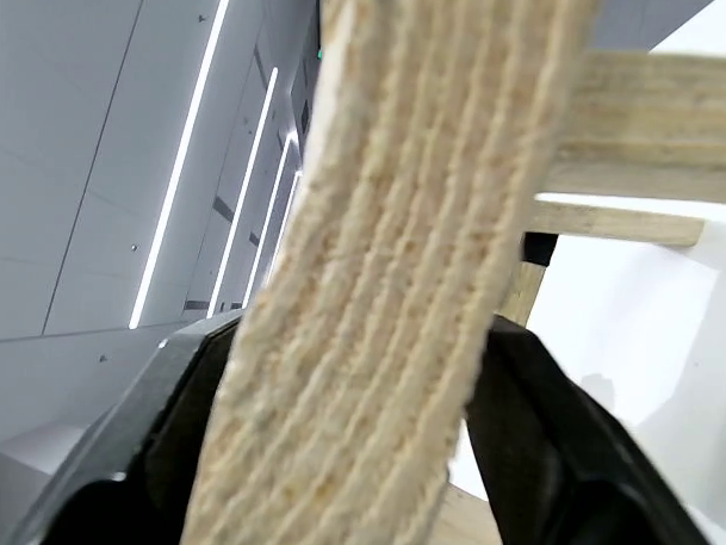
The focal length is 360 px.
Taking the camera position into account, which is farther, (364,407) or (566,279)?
(566,279)

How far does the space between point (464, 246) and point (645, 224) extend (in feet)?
0.80

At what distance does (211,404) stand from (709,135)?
95 mm

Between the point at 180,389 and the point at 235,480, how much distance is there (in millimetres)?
18

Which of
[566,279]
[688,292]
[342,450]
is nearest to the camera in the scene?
[342,450]

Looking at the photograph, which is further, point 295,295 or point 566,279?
point 566,279

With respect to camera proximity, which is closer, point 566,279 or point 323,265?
point 323,265

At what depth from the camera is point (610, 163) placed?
63mm

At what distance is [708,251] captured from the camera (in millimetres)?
234

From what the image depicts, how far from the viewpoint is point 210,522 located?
0.175ft

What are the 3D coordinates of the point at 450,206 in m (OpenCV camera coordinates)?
(0.014, -0.010, 0.057)

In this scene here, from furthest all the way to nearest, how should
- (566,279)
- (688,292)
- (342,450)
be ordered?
(566,279)
(688,292)
(342,450)

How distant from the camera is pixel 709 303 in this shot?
0.22 metres

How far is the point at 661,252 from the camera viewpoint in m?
0.27

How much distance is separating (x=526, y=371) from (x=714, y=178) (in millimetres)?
47

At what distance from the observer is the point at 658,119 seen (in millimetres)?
60

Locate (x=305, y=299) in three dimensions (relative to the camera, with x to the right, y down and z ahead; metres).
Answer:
(-0.009, 0.004, 0.057)

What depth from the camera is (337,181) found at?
57mm

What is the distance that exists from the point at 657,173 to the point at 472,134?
0.04 meters

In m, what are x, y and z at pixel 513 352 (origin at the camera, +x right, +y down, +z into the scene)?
(0.028, 0.015, 0.067)

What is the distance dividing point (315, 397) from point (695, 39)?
0.40m

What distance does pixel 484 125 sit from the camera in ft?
0.19

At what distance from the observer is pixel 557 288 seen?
14.69 inches
